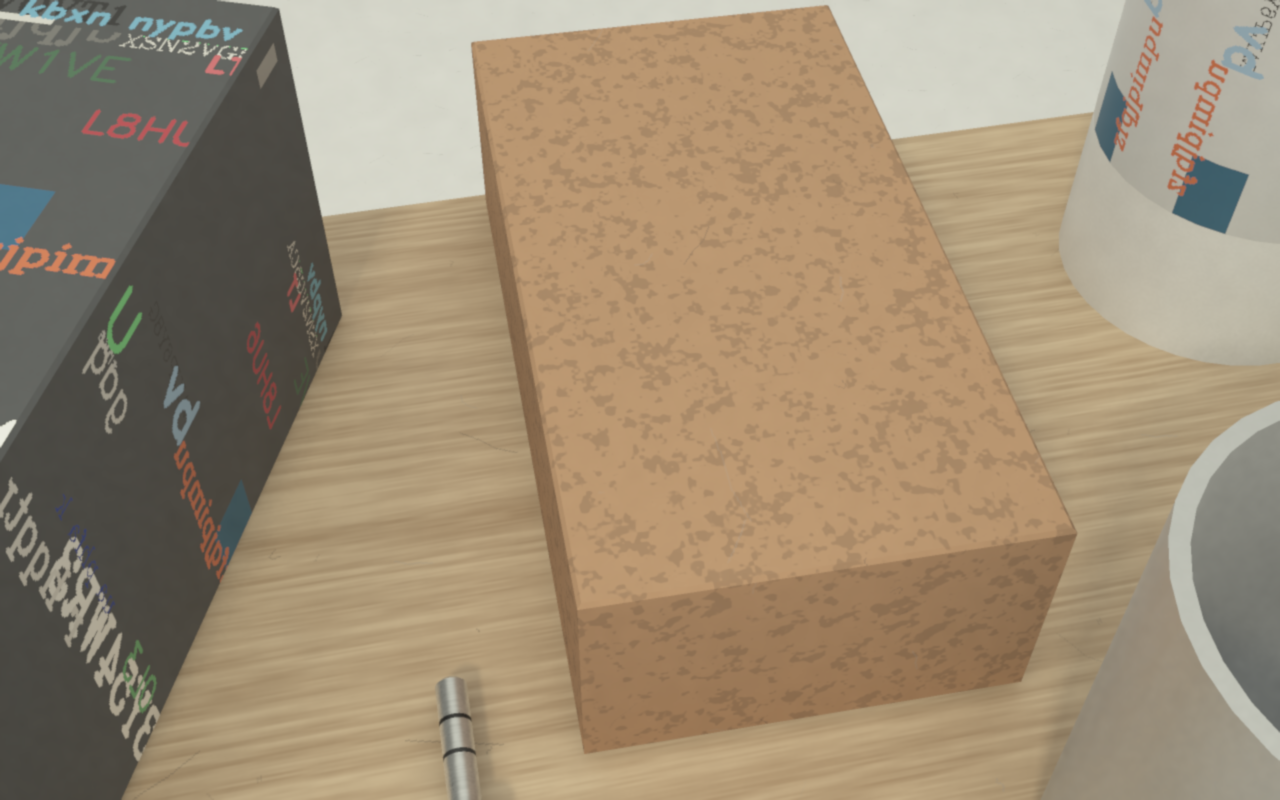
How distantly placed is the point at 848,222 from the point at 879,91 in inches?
53.58

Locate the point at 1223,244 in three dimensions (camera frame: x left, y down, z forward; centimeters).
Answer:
(-13.3, -3.5, 33.8)

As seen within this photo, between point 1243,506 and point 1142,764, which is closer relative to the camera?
point 1142,764

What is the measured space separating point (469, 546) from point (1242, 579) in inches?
6.22

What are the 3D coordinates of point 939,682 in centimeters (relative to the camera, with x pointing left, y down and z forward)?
(-6.0, 5.7, 29.7)

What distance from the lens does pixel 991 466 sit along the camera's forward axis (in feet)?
0.900

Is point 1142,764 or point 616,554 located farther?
point 616,554

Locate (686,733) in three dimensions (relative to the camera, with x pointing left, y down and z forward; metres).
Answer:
(-0.009, 0.066, 0.293)

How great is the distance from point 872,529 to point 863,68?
4.792 ft

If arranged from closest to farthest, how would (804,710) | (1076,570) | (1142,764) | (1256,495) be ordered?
1. (1142,764)
2. (1256,495)
3. (804,710)
4. (1076,570)

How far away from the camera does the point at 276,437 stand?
33.9cm

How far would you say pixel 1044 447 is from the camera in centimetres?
34.6

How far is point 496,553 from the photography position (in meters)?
0.325

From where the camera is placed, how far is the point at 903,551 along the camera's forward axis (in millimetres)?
261

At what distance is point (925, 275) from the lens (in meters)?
0.308

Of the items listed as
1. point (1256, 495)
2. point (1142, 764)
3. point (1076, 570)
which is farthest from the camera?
point (1076, 570)

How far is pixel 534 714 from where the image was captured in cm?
29.9

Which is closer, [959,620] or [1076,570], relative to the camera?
[959,620]

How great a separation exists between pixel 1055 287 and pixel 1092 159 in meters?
0.036

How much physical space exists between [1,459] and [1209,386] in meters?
0.270

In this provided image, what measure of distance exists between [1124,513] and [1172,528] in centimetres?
13.2

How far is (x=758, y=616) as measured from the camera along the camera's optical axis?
26.6 cm

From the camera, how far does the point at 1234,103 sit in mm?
314
